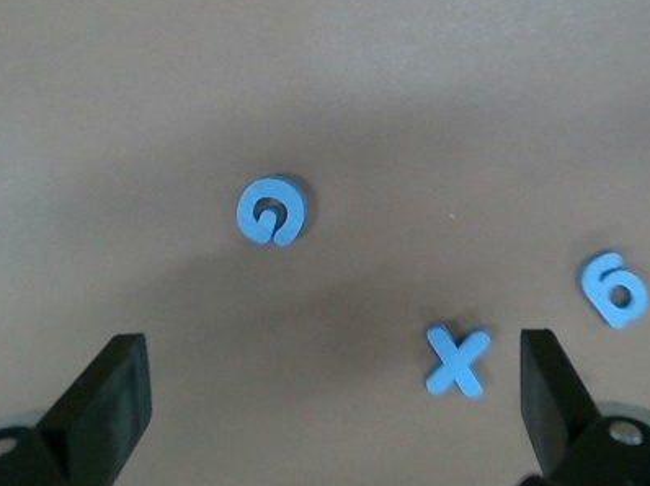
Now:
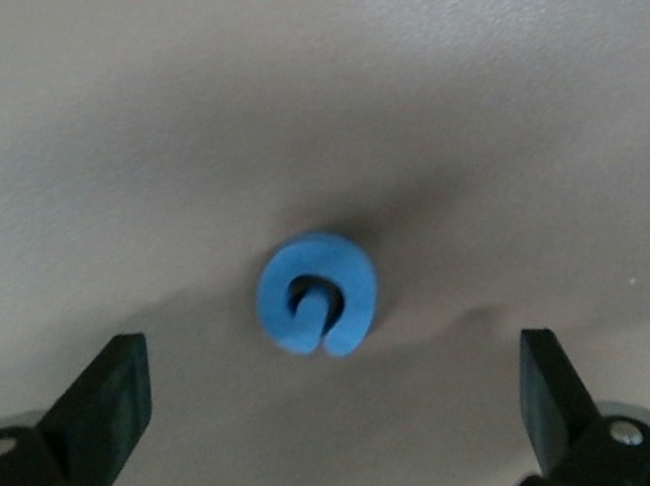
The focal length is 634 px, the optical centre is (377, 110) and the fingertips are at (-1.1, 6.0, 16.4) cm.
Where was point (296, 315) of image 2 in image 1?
[259, 221]
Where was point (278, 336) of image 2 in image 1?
[247, 229]
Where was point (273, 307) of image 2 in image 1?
[247, 215]
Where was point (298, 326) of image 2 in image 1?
[258, 226]
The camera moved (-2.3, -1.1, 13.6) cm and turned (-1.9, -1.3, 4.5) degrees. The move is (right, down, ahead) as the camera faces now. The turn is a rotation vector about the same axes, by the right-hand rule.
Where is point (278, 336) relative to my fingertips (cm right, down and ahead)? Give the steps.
Same point in image 1: (247, 229)
Lens distortion: small
With the camera's turn undone = (247, 229) rotated by (1.9, 1.3, -4.5) degrees = (271, 216)
Parallax in y = 216 - 336 = -120 px
Pixels from centre = 216 - 110 = 106 px
Depth = (focal length × move down - pixels from centre × move ahead) / parallax = (634 × (-1.1) - 106 × 13.6) / (-120) = (-697.4 - 1441.6) / (-120) = -2139 / (-120) = 17.8 cm
Right of the camera = (x - centre x) × depth / focal length = (278 - 377) × 17.8 / 634 = -2.8 cm
Down from the camera = (y - centre y) × depth / focal length = (336 - 110) × 17.8 / 634 = 6.3 cm
From the fingertips = (right, down, depth) - fingertips = (-2.8, 6.3, 17.8) - (-1.1, 6.0, 16.4) = (-1.7, 0.3, 1.4) cm
Is that point where the fingertips would close? maybe
